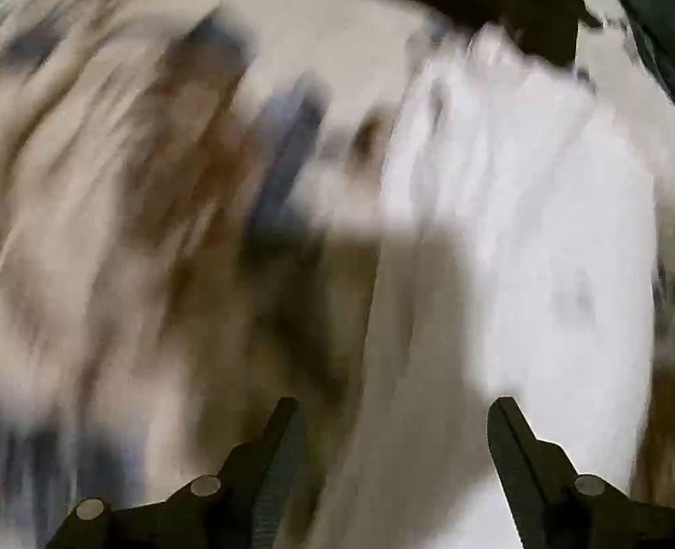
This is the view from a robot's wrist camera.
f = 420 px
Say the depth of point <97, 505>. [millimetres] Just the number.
69
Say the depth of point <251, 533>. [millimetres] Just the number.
68
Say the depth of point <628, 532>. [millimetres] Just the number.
50
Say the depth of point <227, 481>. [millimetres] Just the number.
80
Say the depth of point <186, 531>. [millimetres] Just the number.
64
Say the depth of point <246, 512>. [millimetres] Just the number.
71
